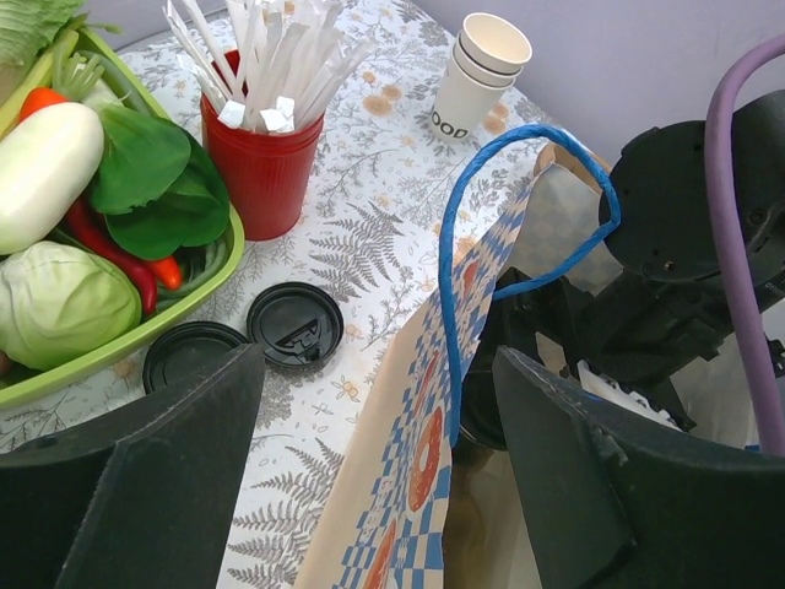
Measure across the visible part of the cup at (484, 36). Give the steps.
Physical span ~ 8.8 cm
Endpoints: (464, 21), (523, 65)
Span in the image = sqrt((523 - 464)**2 + (65 - 21)**2) = 74 px
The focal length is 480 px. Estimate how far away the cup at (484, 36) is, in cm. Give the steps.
Depth = focal length * physical span / span in the image = 480 * 8.8 / 74 = 57.1 cm
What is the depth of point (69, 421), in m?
0.388
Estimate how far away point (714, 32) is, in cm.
61.7
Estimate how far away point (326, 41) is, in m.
0.361
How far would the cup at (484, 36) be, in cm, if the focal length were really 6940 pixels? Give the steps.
Depth = focal length * physical span / span in the image = 6940 * 8.8 / 74 = 825.3 cm
